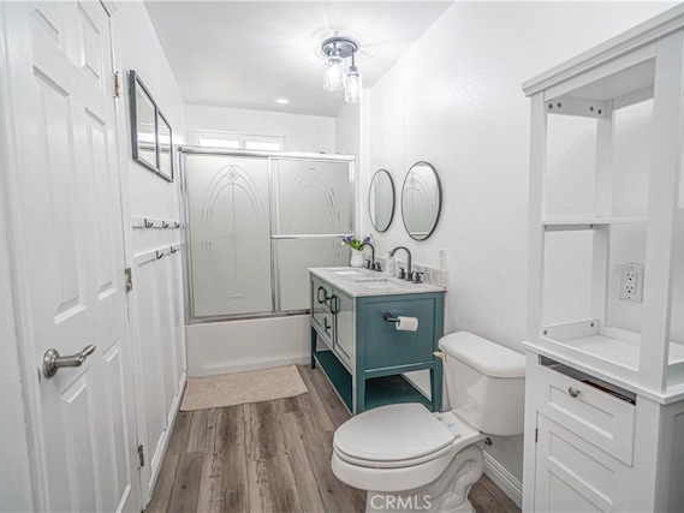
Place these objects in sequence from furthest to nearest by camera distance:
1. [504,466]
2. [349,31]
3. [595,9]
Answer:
[349,31], [504,466], [595,9]

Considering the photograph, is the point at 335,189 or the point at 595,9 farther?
the point at 335,189

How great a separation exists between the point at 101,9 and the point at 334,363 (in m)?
2.61

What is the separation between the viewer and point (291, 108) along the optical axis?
3695 millimetres

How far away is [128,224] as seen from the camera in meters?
1.45

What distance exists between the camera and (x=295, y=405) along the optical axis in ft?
8.28

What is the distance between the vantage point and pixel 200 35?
2282 millimetres

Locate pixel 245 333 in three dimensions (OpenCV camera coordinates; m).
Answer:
(-0.86, 0.69, 3.18)

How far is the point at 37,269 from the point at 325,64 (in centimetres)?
226

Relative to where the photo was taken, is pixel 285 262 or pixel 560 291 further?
pixel 285 262

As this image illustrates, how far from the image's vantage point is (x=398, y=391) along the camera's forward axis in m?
2.44

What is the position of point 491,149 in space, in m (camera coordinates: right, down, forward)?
(0.73, -0.52, 1.69)

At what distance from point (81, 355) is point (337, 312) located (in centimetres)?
158

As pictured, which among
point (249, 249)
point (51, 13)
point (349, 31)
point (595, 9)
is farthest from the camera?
point (249, 249)

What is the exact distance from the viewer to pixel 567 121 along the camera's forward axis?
4.32 ft

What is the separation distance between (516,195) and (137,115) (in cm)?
174

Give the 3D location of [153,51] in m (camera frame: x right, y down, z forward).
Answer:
(-1.12, -1.23, 2.13)

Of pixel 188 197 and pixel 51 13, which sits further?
pixel 188 197

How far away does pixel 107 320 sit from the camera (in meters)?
1.25

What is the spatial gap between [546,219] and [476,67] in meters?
1.10

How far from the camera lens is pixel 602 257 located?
1.15 metres

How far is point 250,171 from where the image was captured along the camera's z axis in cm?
316

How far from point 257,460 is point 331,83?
2.30 m
